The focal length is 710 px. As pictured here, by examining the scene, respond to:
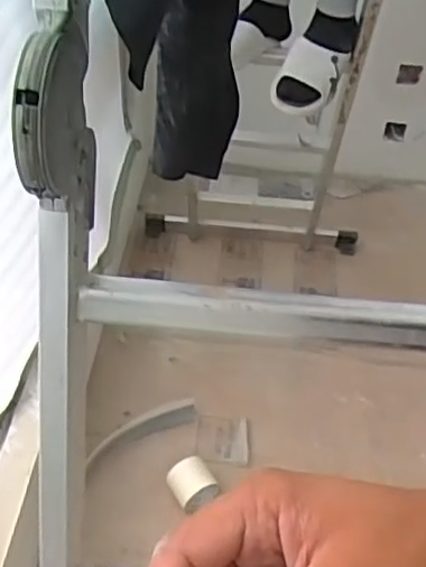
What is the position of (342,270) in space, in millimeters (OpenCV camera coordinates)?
(360, -36, 1965)

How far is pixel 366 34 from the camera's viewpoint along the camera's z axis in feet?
3.989

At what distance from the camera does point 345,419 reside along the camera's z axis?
5.193 feet

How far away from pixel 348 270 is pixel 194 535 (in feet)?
5.781

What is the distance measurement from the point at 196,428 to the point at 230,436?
7.7cm

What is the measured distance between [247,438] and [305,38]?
0.853 meters

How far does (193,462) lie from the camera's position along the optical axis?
142.0 centimetres

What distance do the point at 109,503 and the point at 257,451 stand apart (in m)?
0.394

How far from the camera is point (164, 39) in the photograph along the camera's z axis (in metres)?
0.490

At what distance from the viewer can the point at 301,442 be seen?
1.609 metres

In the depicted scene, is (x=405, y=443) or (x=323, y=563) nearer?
(x=323, y=563)

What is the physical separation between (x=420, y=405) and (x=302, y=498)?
1317 millimetres

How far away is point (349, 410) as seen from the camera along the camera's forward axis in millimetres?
1575

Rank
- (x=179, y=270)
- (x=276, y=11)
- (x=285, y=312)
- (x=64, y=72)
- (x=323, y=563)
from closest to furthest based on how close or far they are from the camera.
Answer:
(x=323, y=563), (x=64, y=72), (x=285, y=312), (x=276, y=11), (x=179, y=270)

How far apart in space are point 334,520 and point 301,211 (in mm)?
1636

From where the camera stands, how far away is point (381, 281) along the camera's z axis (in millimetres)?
2020

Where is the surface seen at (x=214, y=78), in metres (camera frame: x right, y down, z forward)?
(0.001, -0.147, 0.504)

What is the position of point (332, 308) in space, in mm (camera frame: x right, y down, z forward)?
(85, 18, 506)

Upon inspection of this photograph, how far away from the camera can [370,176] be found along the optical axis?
2.197m

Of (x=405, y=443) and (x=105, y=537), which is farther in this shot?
(x=405, y=443)

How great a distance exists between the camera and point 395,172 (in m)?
2.234

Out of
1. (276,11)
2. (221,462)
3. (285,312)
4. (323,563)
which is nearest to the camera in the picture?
(323,563)

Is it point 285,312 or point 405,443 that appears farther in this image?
point 405,443
